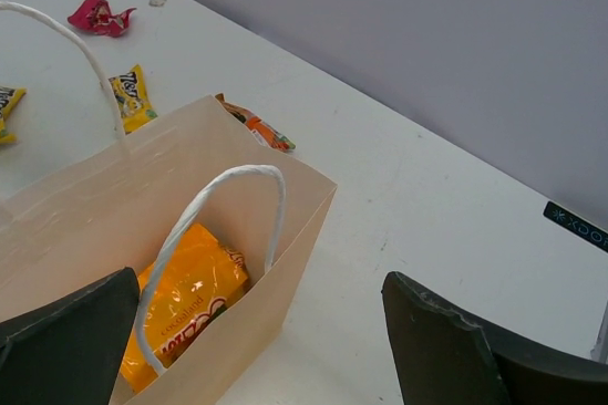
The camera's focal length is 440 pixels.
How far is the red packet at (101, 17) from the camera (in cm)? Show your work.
Actual size ≈ 9.2 cm
Opposite edges: (76, 9), (129, 27)
Size in the image = √((129 − 76)² + (27 − 9)²) = 56 px
Distance = focal length × actual size ÷ size in the image = 440 × 9.2 ÷ 56 = 72.3 cm
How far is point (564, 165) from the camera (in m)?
0.595
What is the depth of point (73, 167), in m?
0.257
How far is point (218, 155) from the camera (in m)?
0.308
